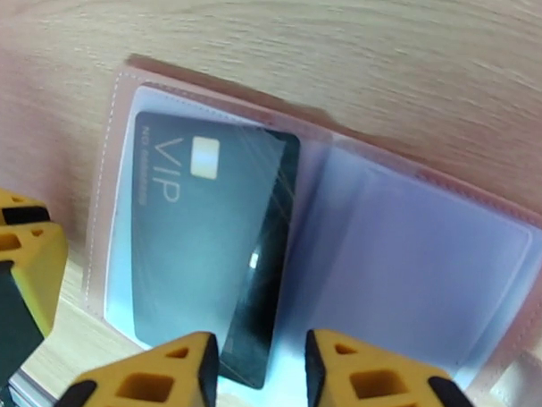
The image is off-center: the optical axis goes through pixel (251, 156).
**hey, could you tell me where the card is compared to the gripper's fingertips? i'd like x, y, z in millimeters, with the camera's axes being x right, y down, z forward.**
[-15, -42, 19]

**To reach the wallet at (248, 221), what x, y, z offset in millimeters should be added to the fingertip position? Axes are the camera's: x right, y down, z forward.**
[-5, -31, 17]

